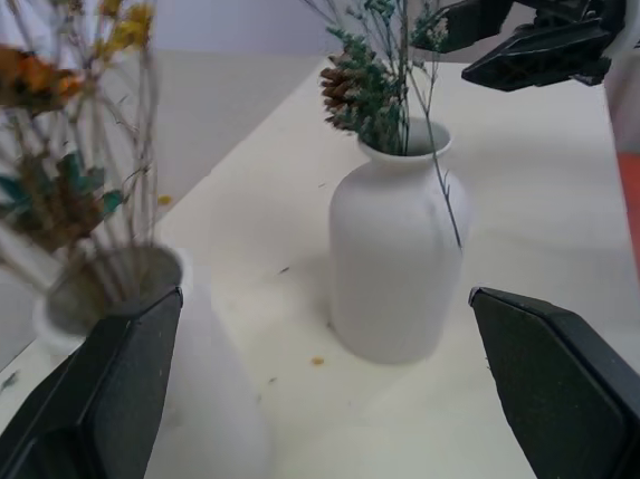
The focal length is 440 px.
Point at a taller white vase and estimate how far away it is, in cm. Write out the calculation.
Pixel: (398, 255)
Edges: (331, 243), (456, 240)
Size in pixels = √((456 - 331)² + (243 - 240)²) = 125 px
True size ≈ 6.5 cm
Distance = focal length × true size / size in pixels = 440 × 6.5 / 125 = 22.9 cm
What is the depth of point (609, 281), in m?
0.310
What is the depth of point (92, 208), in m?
0.150
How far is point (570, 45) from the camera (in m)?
0.207
